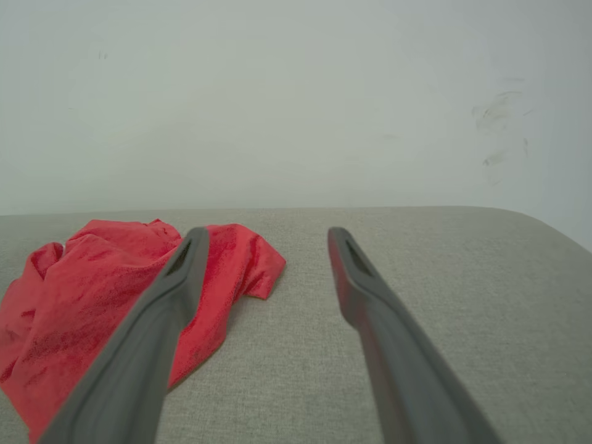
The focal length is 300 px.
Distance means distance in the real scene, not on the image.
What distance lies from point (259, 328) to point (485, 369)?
6.76 inches

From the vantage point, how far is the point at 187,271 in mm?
84

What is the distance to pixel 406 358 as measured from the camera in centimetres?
6.4

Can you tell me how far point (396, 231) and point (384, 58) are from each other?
0.33 m

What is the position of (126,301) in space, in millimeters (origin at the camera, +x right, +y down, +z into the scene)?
(-127, 60, 211)

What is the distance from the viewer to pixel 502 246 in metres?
0.38

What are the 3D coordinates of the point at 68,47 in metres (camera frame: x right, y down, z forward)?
(-0.441, -0.342, 0.524)

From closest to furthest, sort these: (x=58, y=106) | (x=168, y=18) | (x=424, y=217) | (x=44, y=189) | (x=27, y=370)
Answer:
(x=27, y=370)
(x=424, y=217)
(x=168, y=18)
(x=58, y=106)
(x=44, y=189)

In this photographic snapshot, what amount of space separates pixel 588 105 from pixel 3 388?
894 millimetres

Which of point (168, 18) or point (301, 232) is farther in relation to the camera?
point (168, 18)

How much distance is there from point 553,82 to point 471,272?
460 mm

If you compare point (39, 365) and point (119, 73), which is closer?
point (39, 365)

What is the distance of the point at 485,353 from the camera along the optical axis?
0.24 m

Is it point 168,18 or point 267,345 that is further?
point 168,18

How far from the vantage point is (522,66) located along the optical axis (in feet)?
1.77

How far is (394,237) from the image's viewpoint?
0.39m

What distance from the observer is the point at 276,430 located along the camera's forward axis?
7.44 inches

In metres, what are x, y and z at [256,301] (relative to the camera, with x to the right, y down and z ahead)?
(-0.038, 0.074, 0.279)

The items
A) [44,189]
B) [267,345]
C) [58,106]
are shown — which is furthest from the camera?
[44,189]

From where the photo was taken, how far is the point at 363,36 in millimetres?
521

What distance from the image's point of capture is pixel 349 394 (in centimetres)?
21.0

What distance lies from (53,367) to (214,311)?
0.11m

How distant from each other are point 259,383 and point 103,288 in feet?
0.43
